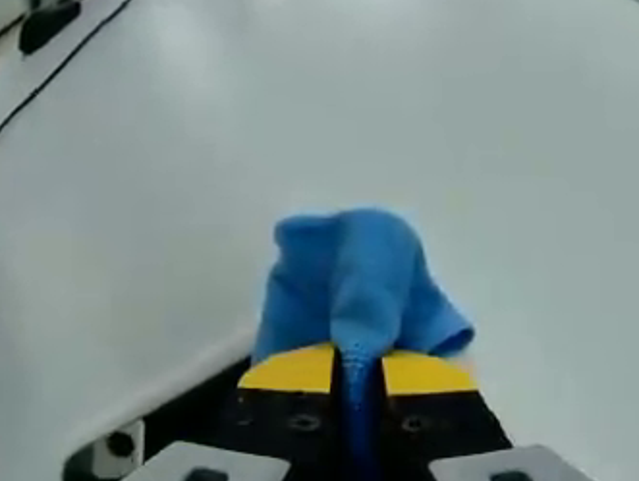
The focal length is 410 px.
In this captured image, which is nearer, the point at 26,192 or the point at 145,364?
the point at 145,364

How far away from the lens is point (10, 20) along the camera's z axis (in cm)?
279.9

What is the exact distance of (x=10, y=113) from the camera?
1.011ft

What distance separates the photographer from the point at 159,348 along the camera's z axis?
16.0cm

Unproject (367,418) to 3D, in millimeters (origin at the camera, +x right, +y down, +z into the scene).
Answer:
(11, 44, 93)

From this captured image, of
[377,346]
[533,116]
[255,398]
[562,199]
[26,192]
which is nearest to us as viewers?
[255,398]

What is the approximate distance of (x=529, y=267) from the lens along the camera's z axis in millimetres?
143

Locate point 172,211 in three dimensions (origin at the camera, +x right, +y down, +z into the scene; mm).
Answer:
(-73, -13, 195)

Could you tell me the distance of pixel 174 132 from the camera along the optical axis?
22.5cm

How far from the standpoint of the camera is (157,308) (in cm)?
17.0

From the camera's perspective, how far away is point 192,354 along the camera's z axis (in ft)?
0.51

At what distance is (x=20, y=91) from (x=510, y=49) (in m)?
0.45

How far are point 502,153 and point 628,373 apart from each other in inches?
4.41

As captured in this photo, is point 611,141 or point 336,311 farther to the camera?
point 611,141

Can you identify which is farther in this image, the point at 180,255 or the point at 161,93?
the point at 161,93

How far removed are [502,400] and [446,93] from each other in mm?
151

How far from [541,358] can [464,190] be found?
7.8cm

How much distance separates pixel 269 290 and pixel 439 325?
0.06 metres

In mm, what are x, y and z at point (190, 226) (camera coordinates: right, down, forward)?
(-61, -5, 188)

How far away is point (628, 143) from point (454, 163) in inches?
3.68

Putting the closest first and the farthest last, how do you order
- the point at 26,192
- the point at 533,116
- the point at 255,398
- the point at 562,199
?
the point at 255,398
the point at 562,199
the point at 533,116
the point at 26,192

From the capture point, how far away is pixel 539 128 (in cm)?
17.2

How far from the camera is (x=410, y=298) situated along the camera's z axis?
0.394 ft
